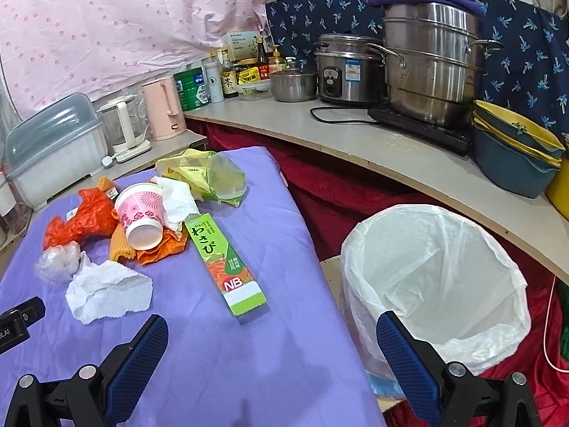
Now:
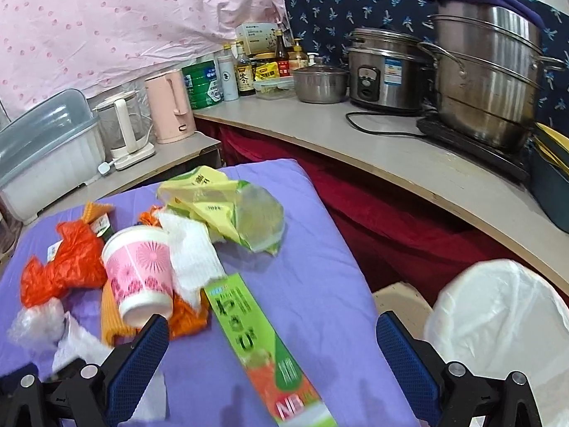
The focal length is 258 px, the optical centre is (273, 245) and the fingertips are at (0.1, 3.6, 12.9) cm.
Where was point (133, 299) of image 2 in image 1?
[137, 222]
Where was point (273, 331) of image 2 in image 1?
[228, 243]
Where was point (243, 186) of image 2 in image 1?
[212, 154]
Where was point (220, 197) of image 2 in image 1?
[197, 163]
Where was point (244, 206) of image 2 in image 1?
[213, 168]
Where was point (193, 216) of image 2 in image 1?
[179, 179]
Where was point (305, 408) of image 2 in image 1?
[242, 284]
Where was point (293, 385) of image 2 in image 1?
[236, 271]
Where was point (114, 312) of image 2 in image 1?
[122, 237]
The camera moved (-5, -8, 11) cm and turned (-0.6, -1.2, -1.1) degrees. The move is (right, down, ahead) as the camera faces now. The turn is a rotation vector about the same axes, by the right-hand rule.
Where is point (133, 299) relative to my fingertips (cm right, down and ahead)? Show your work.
Match in image 1: (137, 222)
Lens distortion: too large to triangulate
Depth: about 19.1 cm
Right of the camera: about -11.8 cm
Down from the camera: about 4.6 cm
From the fingertips = (right, down, depth) - fingertips = (-11.8, 4.6, 19.1) - (0.1, 3.6, 12.9) = (-11.9, 1.0, 6.2) cm
Between the fingers? no
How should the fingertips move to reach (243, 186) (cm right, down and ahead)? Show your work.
Match in image 1: (212, 154)
Lens distortion: too large to triangulate
Depth: about 24.6 cm
Right of the camera: about -3.0 cm
Down from the camera: about -5.7 cm
From the fingertips = (right, down, depth) - fingertips = (-3.0, -5.7, 24.6) - (0.1, 3.6, 12.9) = (-3.1, -9.3, 11.7) cm
Between the fingers? no
